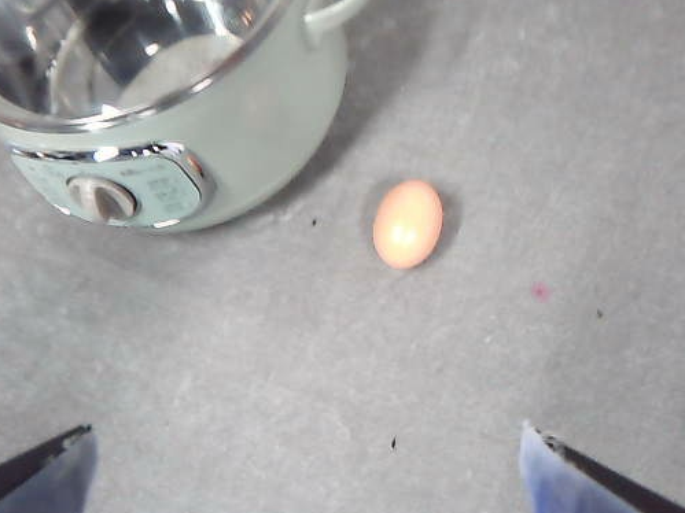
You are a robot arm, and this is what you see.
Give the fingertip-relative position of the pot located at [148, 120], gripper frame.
Left: 9.1 cm, up: 5.4 cm and forward: 22.9 cm.

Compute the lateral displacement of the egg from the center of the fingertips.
Right: 5.4 cm.

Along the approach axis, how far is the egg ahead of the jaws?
26.5 cm.

